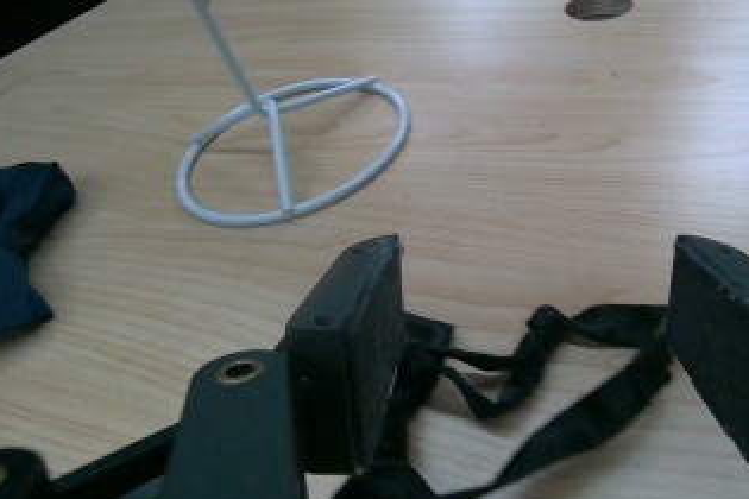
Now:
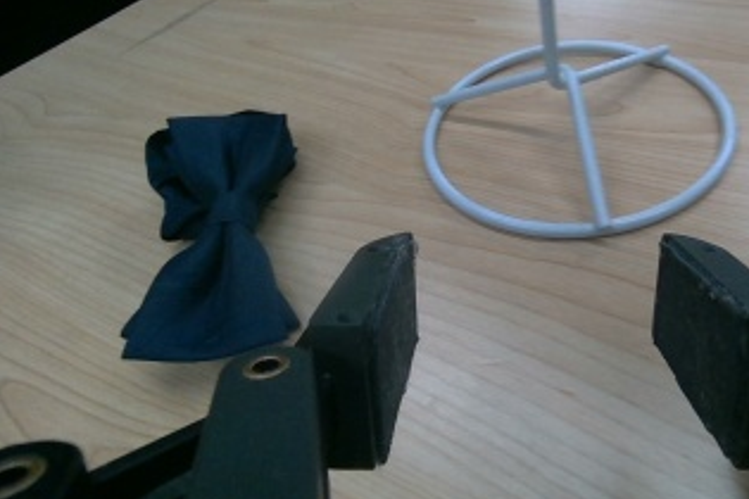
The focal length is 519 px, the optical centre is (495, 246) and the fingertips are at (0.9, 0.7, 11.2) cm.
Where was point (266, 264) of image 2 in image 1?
[21, 273]
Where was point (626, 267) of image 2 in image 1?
[304, 236]
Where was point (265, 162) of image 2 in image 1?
[30, 199]
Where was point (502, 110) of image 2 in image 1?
[247, 140]
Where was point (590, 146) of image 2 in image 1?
[281, 155]
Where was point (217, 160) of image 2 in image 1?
out of view
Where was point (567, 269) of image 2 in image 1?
[261, 244]
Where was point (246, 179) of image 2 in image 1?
[10, 213]
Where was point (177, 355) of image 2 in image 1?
out of view
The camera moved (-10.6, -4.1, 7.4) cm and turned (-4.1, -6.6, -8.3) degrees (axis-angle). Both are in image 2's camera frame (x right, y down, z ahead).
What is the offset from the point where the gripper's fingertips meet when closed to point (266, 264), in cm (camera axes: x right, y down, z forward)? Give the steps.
Match in image 1: (21, 273)
Lens distortion: small
Corrected for the turn = (21, 273) rotated by (4.1, 6.6, 8.3) degrees = (123, 176)
Shift in x = 123 - 266 = -143 px
Pixels from centre = 123 - 495 = -372 px
Depth = (focal length × move right - pixels from centre × move ahead) / shift = (519 × (-10.6) - (-372) × 7.4) / (-143) = (-5501.4 - (-2752.8)) / (-143) = -2748.6 / (-143) = 19.2 cm
Right of the camera = (x - centre x) × depth / focal length = (266 - 495) × 19.2 / 519 = -8.5 cm
Down from the camera = (y - centre y) × depth / focal length = (264 - 246) × 19.2 / 519 = 0.7 cm
From the fingertips = (right, down, depth) - fingertips = (-8.5, 0.7, 19.2) - (0.9, 0.7, 11.2) = (-9.4, 0.0, 8.0) cm
Between the fingers? no
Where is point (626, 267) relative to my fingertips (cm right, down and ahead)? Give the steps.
Match in image 1: (304, 236)
Lens distortion: small
Corrected for the turn = (304, 236) rotated by (4.1, 6.6, 8.3) degrees = (374, 177)
Shift in x = 374 - 626 = -252 px
Pixels from centre = 374 - 495 = -121 px
Depth = (focal length × move right - pixels from centre × move ahead) / shift = (519 × (-10.6) - (-121) × 7.4) / (-252) = (-5501.4 - (-895.4)) / (-252) = -4606 / (-252) = 18.3 cm
Right of the camera = (x - centre x) × depth / focal length = (626 - 495) × 18.3 / 519 = 4.6 cm
Down from the camera = (y - centre y) × depth / focal length = (267 - 246) × 18.3 / 519 = 0.7 cm
From the fingertips = (right, down, depth) - fingertips = (4.6, 0.7, 18.3) - (0.9, 0.7, 11.2) = (3.7, 0.0, 7.1) cm
Between the fingers? no
